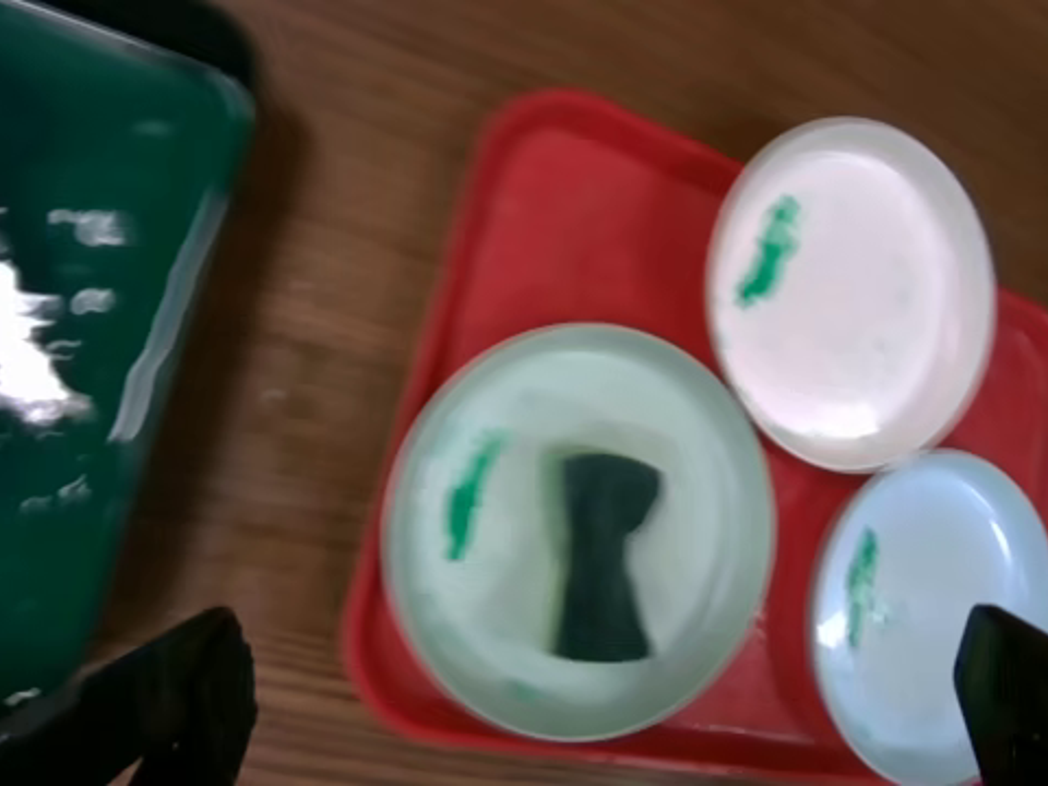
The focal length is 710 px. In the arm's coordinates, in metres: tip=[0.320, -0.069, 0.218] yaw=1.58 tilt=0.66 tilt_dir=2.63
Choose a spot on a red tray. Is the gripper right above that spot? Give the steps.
Red tray: at (592, 195)
Going straight down, the gripper lands at: (411, 523)
Error right in the image: about 0.081 m
Error up in the image: about 0.159 m
Image right, in the arm's axes = (cos(yaw), sin(yaw)) = (cos(1.58), sin(1.58)) = (-0.009, 1.000)
Image up, in the arm's axes = (-sin(yaw), cos(yaw)) = (-1.000, -0.009)
Move = error right * image right + error up * image up = 0.081 * (-0.009, 1.000) + 0.159 * (-1.000, -0.009) = (-0.160, 0.080) m
Target = tip + move = (0.320, -0.069) + (-0.160, 0.080) = (0.160, 0.011) m
Distance to move = sqrt((-0.160)^2 + 0.080^2) = 0.179 m
Lined up (within 0.02 m)? 0.179 >= 0.02, so no
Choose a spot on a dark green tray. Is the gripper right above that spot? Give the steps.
Dark green tray: at (97, 121)
Going straight down, the gripper lands at: (411, 523)
Error right in the image: about -0.127 m
Error up in the image: about 0.156 m
Image right, in the arm's axes = (cos(yaw), sin(yaw)) = (cos(1.58), sin(1.58)) = (-0.009, 1.000)
Image up, in the arm's axes = (-sin(yaw), cos(yaw)) = (-1.000, -0.009)
Move = error right * image right + error up * image up = -0.127 * (-0.009, 1.000) + 0.156 * (-1.000, -0.009) = (-0.155, -0.128) m
Target = tip + move = (0.320, -0.069) + (-0.155, -0.128) = (0.165, -0.197) m
Distance to move = sqrt((-0.155)^2 + (-0.128)^2) = 0.201 m
Lined up (within 0.02 m)? 0.201 >= 0.02, so no
